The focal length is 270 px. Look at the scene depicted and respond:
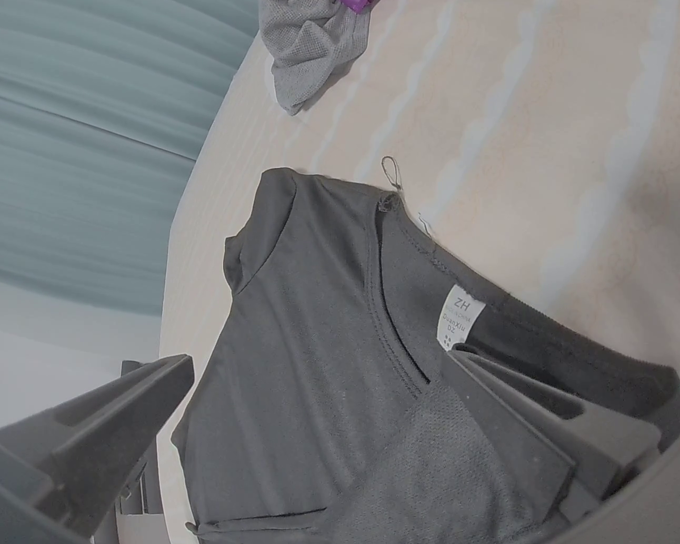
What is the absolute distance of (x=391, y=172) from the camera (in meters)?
0.187

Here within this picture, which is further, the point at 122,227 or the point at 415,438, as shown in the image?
the point at 122,227

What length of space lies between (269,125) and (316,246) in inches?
11.22

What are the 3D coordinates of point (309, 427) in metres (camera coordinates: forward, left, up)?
(0.194, 0.021, -0.118)

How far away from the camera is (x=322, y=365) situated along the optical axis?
7.78 inches

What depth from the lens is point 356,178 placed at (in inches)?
8.43

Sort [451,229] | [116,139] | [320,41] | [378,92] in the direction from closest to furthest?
1. [451,229]
2. [378,92]
3. [320,41]
4. [116,139]

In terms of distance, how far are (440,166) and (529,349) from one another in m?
0.113

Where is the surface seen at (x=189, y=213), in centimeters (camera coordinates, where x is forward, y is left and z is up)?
(85.8, 53.2, 19.5)

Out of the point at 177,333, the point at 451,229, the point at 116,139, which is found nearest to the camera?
the point at 451,229

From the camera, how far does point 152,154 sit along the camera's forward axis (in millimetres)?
1263

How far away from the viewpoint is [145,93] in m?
1.005

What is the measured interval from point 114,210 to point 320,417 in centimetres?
197.2

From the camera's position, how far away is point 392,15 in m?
0.199

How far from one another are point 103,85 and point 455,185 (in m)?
1.712

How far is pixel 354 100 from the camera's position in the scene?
230mm

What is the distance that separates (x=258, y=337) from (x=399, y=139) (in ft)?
0.763

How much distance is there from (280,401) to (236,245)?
0.206 metres

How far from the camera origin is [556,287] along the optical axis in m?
0.105

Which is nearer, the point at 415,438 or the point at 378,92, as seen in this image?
the point at 415,438

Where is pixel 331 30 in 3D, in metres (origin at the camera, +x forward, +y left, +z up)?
(0.229, 0.003, 0.266)

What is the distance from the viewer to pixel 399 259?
0.536 ft

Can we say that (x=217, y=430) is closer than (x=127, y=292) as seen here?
Yes
